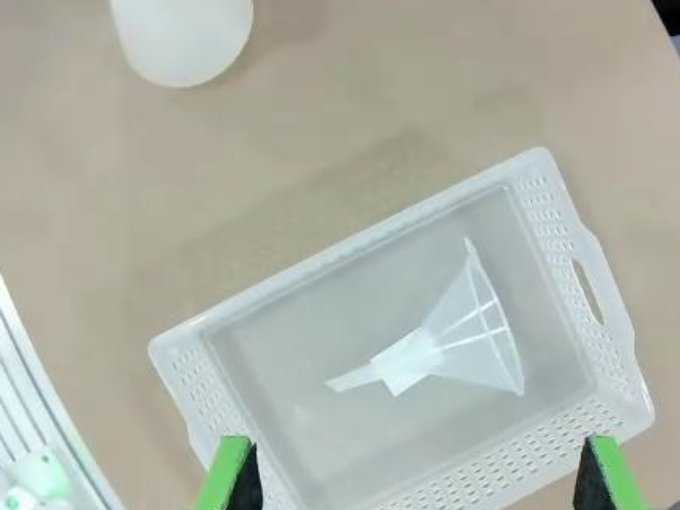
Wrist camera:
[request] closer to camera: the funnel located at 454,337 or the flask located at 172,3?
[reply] flask
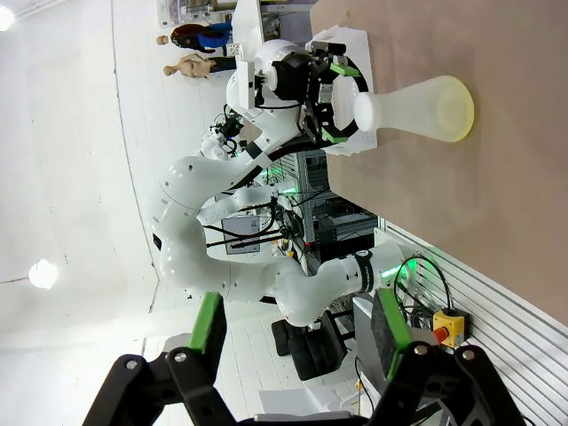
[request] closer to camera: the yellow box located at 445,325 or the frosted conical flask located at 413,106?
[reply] frosted conical flask
